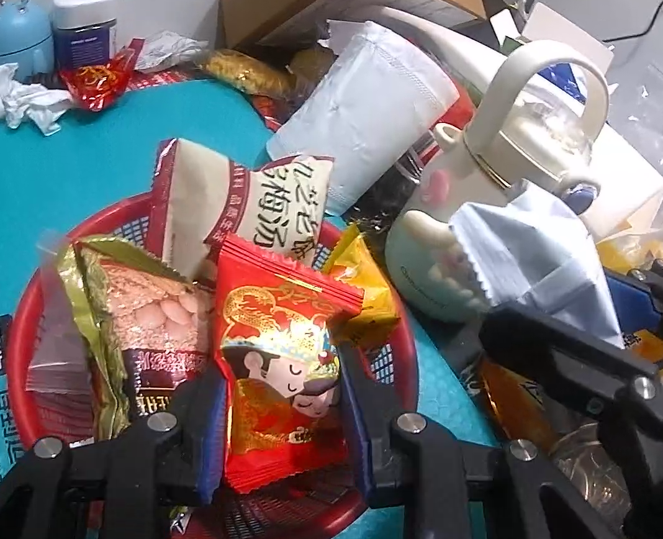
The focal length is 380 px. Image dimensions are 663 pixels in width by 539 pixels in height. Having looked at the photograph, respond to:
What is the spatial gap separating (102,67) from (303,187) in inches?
11.28

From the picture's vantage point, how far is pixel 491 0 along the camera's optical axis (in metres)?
0.408

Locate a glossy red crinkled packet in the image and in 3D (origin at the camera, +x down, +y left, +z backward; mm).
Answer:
(285, 367), at (27, 12, -103)

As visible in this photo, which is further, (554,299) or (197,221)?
(197,221)

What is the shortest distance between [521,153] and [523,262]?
0.103 m

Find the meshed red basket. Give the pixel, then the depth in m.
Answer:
(321, 498), 0.134 m

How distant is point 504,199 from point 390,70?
0.369ft

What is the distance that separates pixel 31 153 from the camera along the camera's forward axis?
232mm

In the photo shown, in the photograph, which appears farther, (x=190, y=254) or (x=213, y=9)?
(x=213, y=9)

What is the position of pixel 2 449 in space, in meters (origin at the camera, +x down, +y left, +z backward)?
(0.097, 0.162, -0.123)

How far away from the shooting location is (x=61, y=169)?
9.21 inches

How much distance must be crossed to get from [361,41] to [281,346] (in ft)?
0.755

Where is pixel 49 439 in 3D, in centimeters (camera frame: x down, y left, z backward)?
(3.8, 5.9, -6.0)

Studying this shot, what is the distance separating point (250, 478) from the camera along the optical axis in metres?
0.094

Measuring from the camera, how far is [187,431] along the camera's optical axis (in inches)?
2.95

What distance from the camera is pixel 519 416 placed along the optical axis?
21.5 centimetres

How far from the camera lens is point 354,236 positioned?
182 millimetres

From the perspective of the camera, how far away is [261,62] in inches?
14.40

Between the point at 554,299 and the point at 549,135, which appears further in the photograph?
the point at 549,135
